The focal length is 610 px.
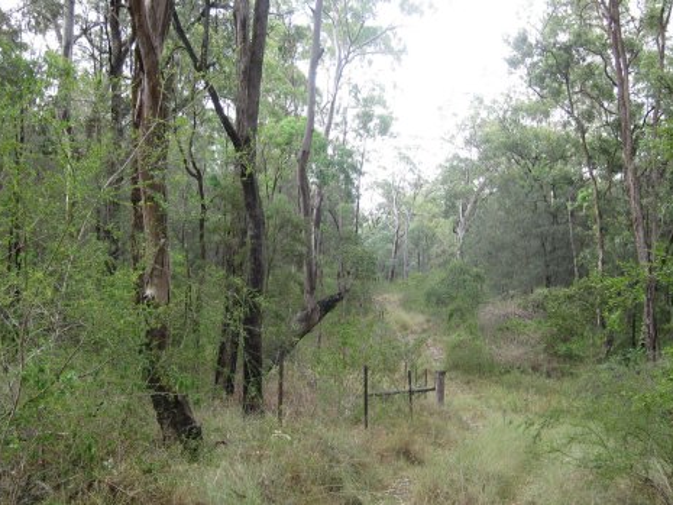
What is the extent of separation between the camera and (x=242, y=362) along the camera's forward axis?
10.0 meters

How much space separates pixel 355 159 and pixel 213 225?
59.2 feet

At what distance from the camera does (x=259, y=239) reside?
9304 millimetres

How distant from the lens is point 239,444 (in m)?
6.65

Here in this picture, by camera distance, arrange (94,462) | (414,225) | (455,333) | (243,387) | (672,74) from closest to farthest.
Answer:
(94,462) < (243,387) < (672,74) < (455,333) < (414,225)

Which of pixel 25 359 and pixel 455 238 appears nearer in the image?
pixel 25 359

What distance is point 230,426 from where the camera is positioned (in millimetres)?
7430

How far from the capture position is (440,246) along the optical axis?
4562 centimetres

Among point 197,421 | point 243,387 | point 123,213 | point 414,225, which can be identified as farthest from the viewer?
point 414,225

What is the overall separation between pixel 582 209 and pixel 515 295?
15.6 ft

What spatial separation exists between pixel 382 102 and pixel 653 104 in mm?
11482

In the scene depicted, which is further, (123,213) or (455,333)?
(455,333)

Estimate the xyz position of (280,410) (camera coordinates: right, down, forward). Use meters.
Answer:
(-0.75, 2.10, 8.16)

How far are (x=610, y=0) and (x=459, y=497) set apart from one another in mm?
11149

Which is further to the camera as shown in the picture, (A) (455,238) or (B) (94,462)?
(A) (455,238)

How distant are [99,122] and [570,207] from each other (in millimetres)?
20288

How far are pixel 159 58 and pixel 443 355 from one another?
50.7 feet

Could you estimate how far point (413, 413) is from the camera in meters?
10.2

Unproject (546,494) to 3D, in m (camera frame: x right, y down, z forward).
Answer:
(2.14, 2.47, 6.20)

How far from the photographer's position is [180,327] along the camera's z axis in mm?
7402

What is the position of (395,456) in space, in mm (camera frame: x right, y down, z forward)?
(771, 2648, 7921)

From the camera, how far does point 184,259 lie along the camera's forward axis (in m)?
13.0

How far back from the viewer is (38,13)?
14267 millimetres
